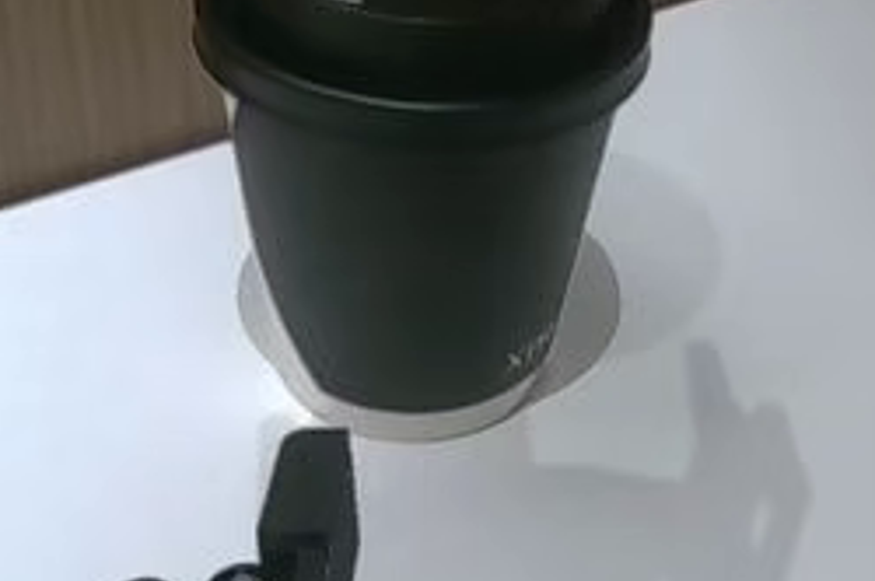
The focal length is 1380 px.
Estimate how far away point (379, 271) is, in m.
0.266
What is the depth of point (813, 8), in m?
0.503
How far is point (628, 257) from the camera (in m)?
0.368
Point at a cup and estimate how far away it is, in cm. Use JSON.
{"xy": [418, 127], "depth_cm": 24.1}
